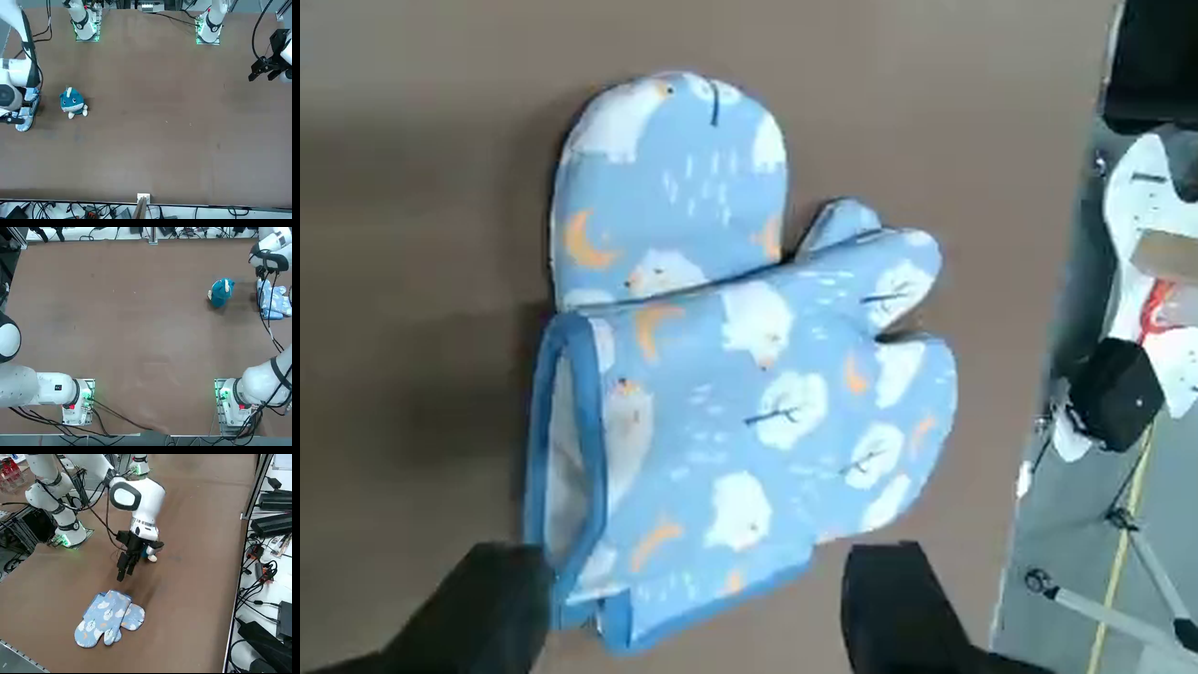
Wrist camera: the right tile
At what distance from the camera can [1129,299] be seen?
188.4 cm

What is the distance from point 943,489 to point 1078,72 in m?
0.28

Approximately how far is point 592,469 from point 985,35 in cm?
30.7

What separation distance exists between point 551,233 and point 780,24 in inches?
5.42

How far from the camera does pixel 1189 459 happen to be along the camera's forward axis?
9.232 ft

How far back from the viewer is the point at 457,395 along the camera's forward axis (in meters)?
0.29

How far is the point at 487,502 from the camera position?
0.31 meters

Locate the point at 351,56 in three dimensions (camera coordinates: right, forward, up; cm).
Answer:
(-12.6, 23.3, 8.9)

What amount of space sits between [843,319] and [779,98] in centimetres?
10.5

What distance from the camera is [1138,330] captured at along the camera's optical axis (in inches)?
76.92

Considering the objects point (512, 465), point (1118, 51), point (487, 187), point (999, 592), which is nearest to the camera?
point (487, 187)

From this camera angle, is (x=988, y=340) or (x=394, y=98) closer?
(x=394, y=98)

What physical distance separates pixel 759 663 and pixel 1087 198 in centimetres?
170.8

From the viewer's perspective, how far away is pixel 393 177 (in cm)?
25.1

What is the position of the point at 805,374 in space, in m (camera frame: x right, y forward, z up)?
(0.026, 0.343, -0.017)

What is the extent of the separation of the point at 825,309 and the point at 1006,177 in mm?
178

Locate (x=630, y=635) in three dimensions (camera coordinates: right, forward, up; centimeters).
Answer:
(-5.6, 35.0, -14.0)

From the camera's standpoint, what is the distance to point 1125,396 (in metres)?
1.82

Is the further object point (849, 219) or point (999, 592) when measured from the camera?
point (999, 592)

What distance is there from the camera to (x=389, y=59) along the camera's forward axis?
0.786ft

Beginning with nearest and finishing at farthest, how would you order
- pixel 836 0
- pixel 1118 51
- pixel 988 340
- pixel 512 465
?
1. pixel 512 465
2. pixel 836 0
3. pixel 988 340
4. pixel 1118 51

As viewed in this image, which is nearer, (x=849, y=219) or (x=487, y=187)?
(x=487, y=187)

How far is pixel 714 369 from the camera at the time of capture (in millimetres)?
303
